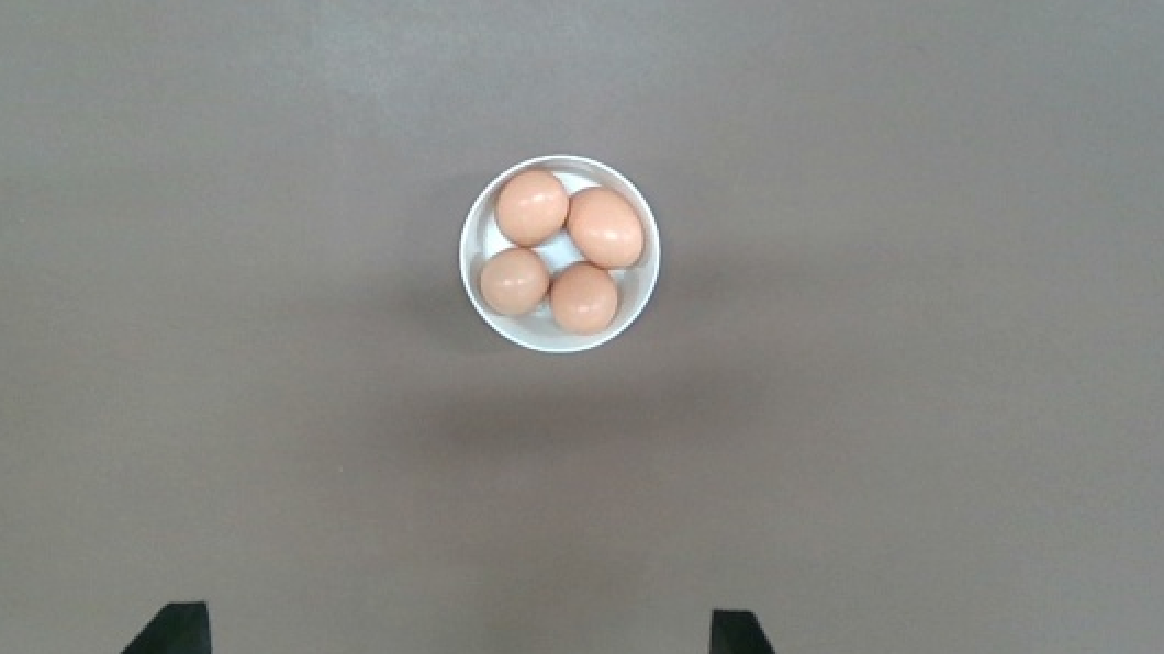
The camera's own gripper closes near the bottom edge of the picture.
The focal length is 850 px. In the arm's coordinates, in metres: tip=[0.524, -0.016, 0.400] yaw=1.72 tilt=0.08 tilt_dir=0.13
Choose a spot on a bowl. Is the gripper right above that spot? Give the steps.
Bowl: pixel (534, 330)
Spot straight below the gripper: (500, 300)
Offset right in the image ≈ 0.020 m
Offset up in the image ≈ -0.020 m
Image right, in the arm's axes = (cos(yaw), sin(yaw)) = (cos(1.72), sin(1.72)) = (-0.149, 0.989)
Image up, in the arm's axes = (-sin(yaw), cos(yaw)) = (-0.989, -0.149)
Move = offset right × image right + offset up × image up = 0.020 × (-0.149, 0.989) + (-0.020) × (-0.989, -0.149) = (0.017, 0.023) m
Goal = tip + move = (0.524, -0.016) + (0.017, 0.023) = (0.541, 0.007) m
Length of the move = √(0.017² + 0.023²) = 0.029 m
Lined up (within 0.02 m)? 0.029 ≥ 0.02, so no
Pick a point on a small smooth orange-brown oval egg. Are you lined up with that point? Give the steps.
Small smooth orange-brown oval egg: pixel (530, 209)
Spot straight below the gripper: (500, 300)
Offset right in the image ≈ 0.018 m
Offset up in the image ≈ 0.054 m
Image right, in the arm's axes = (cos(yaw), sin(yaw)) = (cos(1.72), sin(1.72)) = (-0.149, 0.989)
Image up, in the arm's axes = (-sin(yaw), cos(yaw)) = (-0.989, -0.149)
Move = offset right × image right + offset up × image up = 0.018 × (-0.149, 0.989) + 0.054 × (-0.989, -0.149) = (-0.056, 0.010) m
Goal = tip + move = (0.524, -0.016) + (-0.056, 0.010) = (0.468, -0.006) m
Length of the move = √((-0.056)² + 0.010²) = 0.057 m
Lined up (within 0.02 m)? 0.057 ≥ 0.02, so no
